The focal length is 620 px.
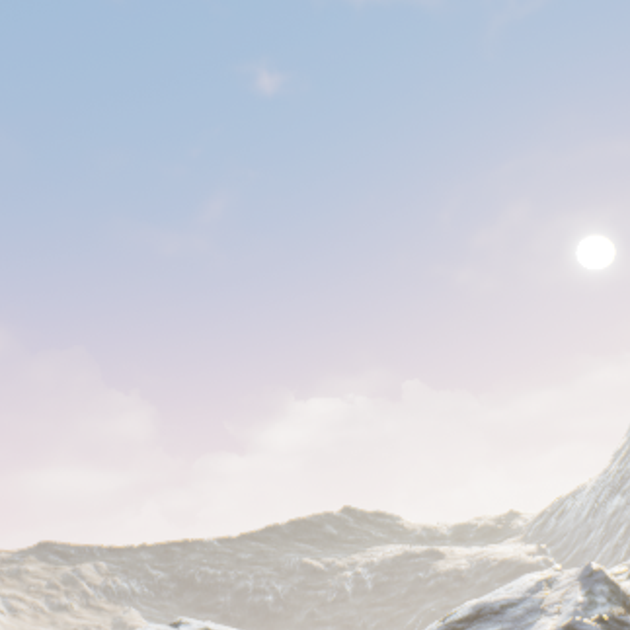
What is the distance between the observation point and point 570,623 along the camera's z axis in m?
25.0

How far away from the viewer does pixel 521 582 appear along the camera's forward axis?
34697mm

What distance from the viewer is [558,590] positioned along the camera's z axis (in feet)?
104

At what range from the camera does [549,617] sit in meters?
29.3

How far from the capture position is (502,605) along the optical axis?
106ft

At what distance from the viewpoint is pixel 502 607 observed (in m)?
32.3

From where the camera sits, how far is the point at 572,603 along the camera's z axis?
29.1m

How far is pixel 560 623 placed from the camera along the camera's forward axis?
90.9 ft

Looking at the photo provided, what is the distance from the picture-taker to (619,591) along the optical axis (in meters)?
32.3
